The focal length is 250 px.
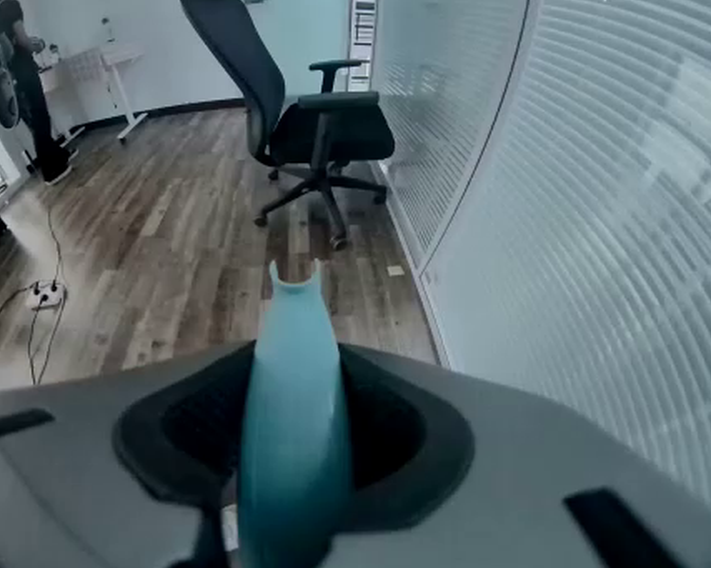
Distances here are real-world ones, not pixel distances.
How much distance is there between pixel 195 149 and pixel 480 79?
75.77 inches

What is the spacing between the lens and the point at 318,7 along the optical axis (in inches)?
51.25

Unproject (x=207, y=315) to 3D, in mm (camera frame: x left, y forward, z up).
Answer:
(561, 873, -145)

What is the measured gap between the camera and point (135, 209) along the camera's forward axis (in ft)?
3.548

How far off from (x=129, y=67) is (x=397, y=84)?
2.666 metres

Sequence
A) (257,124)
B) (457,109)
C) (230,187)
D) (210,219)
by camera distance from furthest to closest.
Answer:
1. (230,187)
2. (210,219)
3. (257,124)
4. (457,109)

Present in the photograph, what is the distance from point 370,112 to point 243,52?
23.37 inches

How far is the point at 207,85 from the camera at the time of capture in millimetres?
1673

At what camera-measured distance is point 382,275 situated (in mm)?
1076

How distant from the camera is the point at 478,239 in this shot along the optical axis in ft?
2.236

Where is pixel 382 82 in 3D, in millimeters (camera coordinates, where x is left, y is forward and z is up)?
(-196, 1102, 1083)

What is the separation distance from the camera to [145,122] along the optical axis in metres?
1.677

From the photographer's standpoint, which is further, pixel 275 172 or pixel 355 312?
pixel 275 172

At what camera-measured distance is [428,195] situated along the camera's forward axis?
0.921 meters

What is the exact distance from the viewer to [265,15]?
49.25 inches

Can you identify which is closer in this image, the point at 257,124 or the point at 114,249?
the point at 257,124

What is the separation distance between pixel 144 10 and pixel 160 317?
2.709 metres

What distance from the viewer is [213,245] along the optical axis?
1.049 meters

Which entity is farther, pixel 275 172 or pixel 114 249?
pixel 275 172

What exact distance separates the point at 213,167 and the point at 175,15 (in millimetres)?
1666

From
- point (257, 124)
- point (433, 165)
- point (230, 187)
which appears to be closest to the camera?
point (257, 124)

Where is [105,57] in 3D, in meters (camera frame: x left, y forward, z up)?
(1.905, 0.792, 1.673)

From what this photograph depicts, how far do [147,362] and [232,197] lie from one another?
37.75 inches
